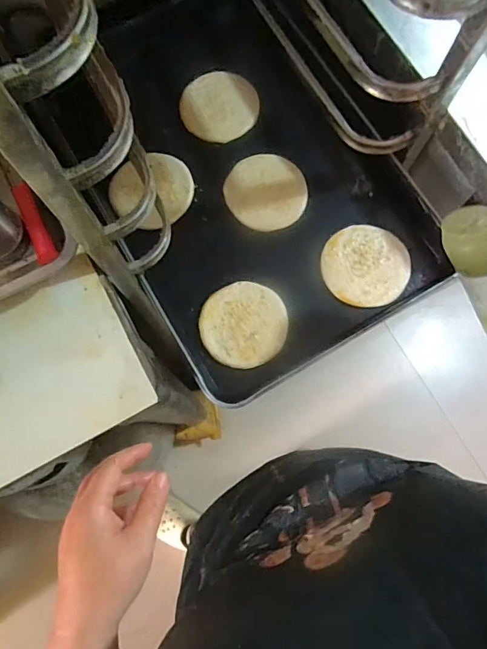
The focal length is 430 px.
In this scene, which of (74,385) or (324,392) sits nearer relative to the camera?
(74,385)

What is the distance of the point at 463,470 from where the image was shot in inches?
47.47

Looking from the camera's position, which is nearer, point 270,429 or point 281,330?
point 281,330

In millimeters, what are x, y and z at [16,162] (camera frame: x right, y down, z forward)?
(-156, -111, 298)

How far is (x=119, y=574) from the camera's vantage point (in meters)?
0.301

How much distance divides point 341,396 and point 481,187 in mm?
800

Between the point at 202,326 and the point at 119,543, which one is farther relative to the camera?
the point at 202,326

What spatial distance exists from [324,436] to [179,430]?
16.70 inches

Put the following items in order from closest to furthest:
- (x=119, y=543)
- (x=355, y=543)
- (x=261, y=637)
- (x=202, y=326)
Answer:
(x=261, y=637) → (x=355, y=543) → (x=119, y=543) → (x=202, y=326)

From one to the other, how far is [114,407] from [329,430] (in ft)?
3.064

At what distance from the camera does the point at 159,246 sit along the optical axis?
0.558 metres

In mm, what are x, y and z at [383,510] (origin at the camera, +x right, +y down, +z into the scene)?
(85, 114, 266)

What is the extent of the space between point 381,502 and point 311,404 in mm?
1020

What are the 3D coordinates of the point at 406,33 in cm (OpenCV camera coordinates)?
(23.9, -42.6, 63.7)

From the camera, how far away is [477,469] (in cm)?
123.1

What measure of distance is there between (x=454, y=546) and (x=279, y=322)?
0.409m

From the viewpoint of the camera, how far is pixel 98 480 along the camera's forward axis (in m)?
0.338

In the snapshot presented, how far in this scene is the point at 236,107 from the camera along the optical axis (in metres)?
0.678

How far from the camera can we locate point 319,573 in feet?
0.776

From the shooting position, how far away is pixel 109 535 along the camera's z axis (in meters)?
0.312

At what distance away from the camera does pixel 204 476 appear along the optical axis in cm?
124.2

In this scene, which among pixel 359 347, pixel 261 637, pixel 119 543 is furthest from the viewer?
pixel 359 347

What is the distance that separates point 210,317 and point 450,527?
0.426 metres
